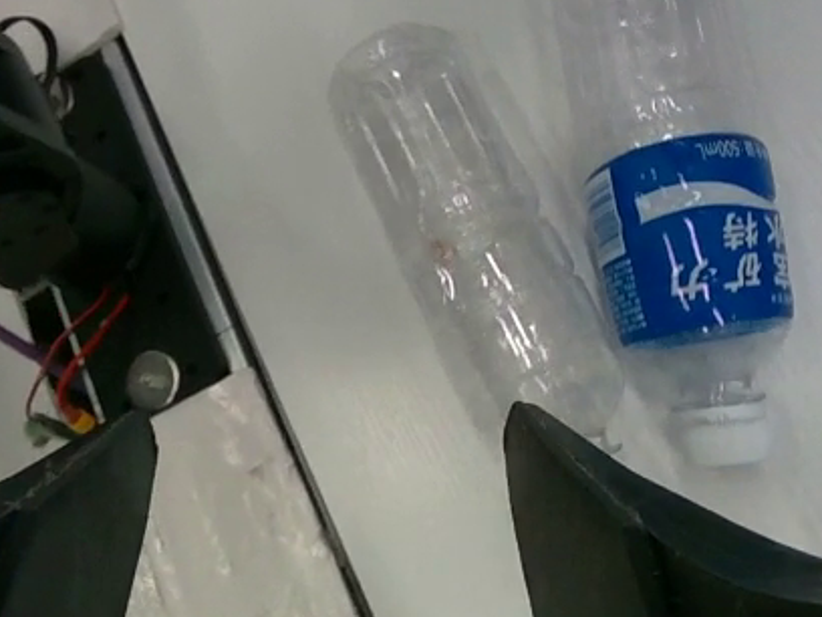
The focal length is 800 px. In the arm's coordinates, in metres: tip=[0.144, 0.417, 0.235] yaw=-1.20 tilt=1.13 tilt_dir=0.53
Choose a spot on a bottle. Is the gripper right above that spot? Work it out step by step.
Bottle: at (686, 224)
Going straight down, the gripper lands at: (501, 470)
Gap right in the image ≈ 0.078 m
Gap up in the image ≈ 0.079 m
Image right, in the arm's axes = (cos(yaw), sin(yaw)) = (cos(-1.20), sin(-1.20)) = (0.362, -0.932)
Image up, in the arm's axes = (-sin(yaw), cos(yaw)) = (0.932, 0.362)
Move = gap right * image right + gap up * image up = 0.078 * (0.362, -0.932) + 0.079 * (0.932, 0.362) = (0.102, -0.044) m
New position = tip + move = (0.144, 0.417) + (0.102, -0.044) = (0.246, 0.373) m
Length of the move = sqrt(0.102^2 + (-0.044)^2) = 0.111 m
Lined up (within 0.02 m)? 0.111 >= 0.02, so no
